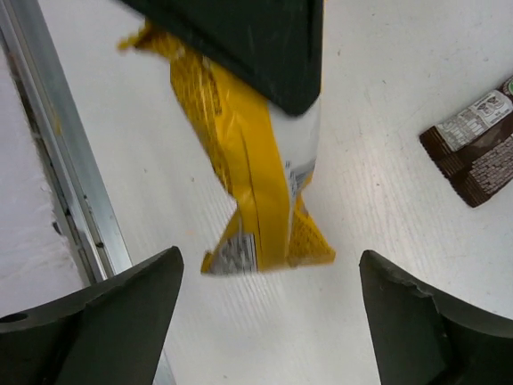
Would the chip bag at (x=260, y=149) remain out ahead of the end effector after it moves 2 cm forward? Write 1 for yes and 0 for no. 0
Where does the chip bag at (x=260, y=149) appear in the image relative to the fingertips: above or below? above
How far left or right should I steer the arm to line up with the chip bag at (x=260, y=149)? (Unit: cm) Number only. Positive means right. -0.2
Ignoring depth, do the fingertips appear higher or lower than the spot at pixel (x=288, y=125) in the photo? lower
